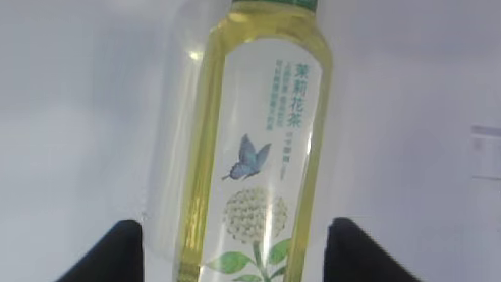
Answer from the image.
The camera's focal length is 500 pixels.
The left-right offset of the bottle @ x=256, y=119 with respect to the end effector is 10 mm right.
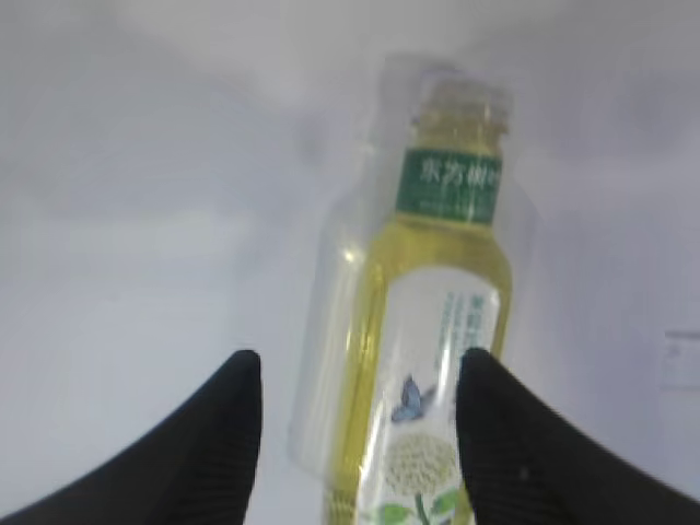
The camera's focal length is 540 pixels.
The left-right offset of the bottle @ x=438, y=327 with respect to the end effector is 30 mm right.
